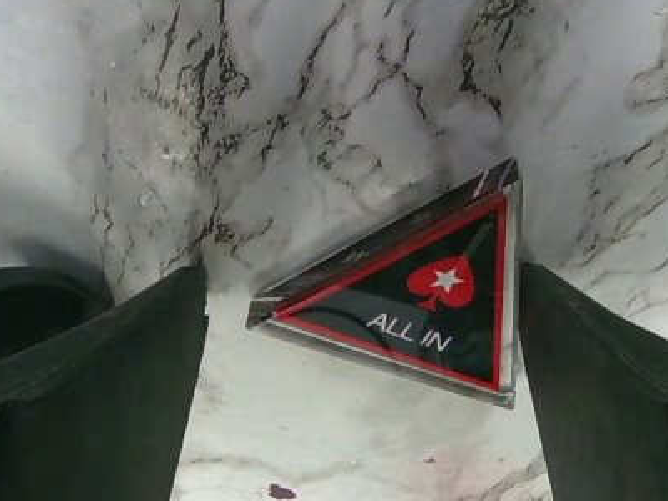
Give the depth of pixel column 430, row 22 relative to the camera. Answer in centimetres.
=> Around 11 cm.
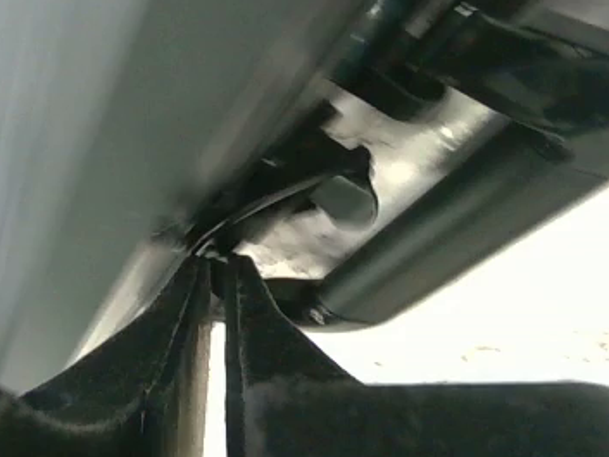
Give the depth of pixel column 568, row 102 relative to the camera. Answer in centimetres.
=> Around 12 cm.
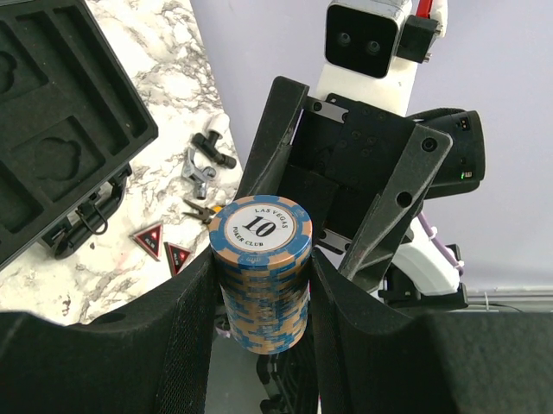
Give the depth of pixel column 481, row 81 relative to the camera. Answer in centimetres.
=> Around 65 cm.
